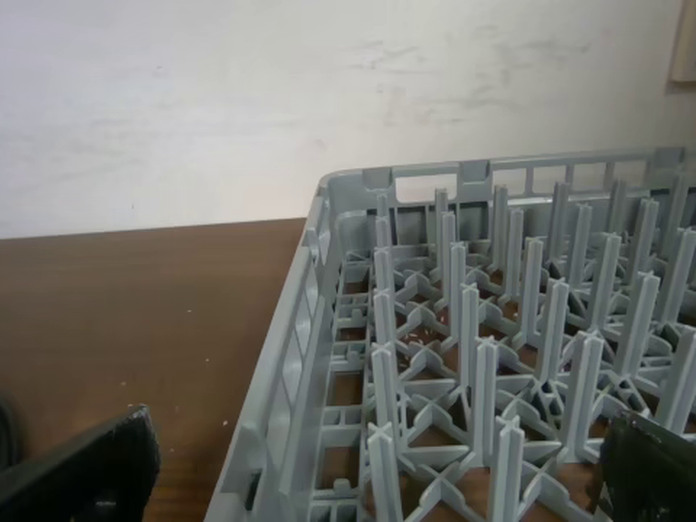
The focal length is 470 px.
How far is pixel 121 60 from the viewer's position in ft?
1.85

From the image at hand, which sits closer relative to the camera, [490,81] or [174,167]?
[490,81]

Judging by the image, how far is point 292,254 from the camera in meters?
0.56

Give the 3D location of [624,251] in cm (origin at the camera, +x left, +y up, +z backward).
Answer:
(-25.5, 0.9, -41.6)

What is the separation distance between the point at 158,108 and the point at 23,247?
0.907 feet

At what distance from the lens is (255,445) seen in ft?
0.65

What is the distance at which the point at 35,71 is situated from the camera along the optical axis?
57.9 centimetres

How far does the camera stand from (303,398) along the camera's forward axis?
268mm

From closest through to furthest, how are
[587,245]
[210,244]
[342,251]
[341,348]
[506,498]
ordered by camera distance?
[506,498] < [341,348] < [587,245] < [342,251] < [210,244]

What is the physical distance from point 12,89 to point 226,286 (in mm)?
371

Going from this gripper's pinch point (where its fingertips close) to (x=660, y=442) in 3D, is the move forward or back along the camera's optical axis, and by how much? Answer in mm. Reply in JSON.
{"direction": "back", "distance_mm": 21}

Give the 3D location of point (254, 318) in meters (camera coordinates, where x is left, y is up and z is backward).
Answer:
(0.087, -0.054, -0.452)

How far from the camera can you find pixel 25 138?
618 millimetres

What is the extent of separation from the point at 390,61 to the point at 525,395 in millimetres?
406

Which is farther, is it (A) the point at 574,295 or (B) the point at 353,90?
(B) the point at 353,90

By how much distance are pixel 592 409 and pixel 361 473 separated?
0.13 m

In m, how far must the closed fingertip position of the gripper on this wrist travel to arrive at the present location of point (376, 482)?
0.12

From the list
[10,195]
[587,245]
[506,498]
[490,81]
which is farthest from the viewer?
[10,195]

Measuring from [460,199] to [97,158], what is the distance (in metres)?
0.47

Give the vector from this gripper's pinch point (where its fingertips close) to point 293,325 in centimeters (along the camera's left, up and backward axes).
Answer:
(3.7, -0.2, -17.7)

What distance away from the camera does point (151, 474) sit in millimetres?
97

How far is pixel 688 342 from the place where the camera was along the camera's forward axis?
22.5 centimetres

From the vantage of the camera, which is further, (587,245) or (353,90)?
(353,90)

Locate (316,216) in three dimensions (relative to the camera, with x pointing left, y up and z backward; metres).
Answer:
(0.024, 0.036, -0.382)

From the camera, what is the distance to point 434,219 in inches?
19.25

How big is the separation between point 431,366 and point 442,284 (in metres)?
0.10

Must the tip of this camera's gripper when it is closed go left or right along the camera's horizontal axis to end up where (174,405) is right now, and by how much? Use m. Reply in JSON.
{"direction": "left", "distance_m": 0.135}
